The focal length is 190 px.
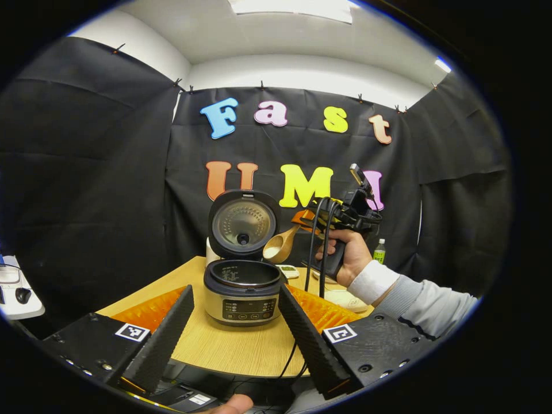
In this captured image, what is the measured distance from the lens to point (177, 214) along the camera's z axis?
1002 millimetres

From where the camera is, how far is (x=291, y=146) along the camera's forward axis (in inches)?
43.90

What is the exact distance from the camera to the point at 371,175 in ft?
3.62

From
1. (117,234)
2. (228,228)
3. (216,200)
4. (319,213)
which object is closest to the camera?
(319,213)

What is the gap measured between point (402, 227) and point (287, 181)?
89.9 centimetres

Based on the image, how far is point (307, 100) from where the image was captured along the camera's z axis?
1.09m

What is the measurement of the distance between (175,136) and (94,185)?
65.0cm

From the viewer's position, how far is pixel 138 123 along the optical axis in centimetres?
70.7

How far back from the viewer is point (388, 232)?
1083 millimetres

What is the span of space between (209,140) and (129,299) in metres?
1.08

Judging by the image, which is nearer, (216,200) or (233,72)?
(216,200)

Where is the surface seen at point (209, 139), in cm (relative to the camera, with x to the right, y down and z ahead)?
(-41.4, -49.9, 104.9)

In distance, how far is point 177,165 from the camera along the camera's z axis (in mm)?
989

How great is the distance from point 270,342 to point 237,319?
108mm

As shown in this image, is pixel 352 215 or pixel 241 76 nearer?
pixel 352 215

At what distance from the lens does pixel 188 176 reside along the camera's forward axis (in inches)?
39.68

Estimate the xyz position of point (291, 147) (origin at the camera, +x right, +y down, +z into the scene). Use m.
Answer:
(0.107, -0.428, 1.115)

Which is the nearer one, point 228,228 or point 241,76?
point 228,228

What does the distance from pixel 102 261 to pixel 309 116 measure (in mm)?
1566

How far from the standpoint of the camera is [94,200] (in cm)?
51.9

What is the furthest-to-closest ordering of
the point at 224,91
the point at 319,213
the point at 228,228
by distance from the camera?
the point at 224,91 → the point at 228,228 → the point at 319,213

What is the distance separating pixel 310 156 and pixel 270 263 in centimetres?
83.2

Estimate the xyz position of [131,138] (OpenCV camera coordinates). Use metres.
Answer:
(-0.744, -0.431, 0.683)
